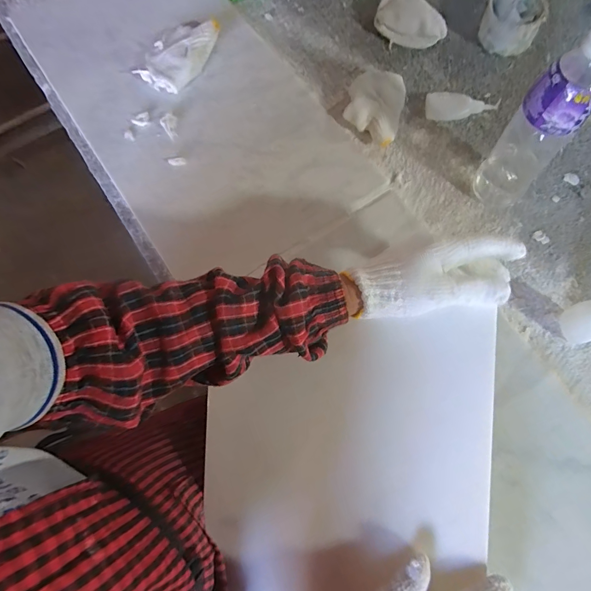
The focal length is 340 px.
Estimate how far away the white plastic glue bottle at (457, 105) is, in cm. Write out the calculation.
Edge pixels: (424, 107), (497, 107)
Physical size ≈ 10.6 cm
Size in the image = 497 - 424 = 73 px
Distance from the camera = focal length * physical size / size in the image = 340 * 10.6 / 73 = 49.4 cm
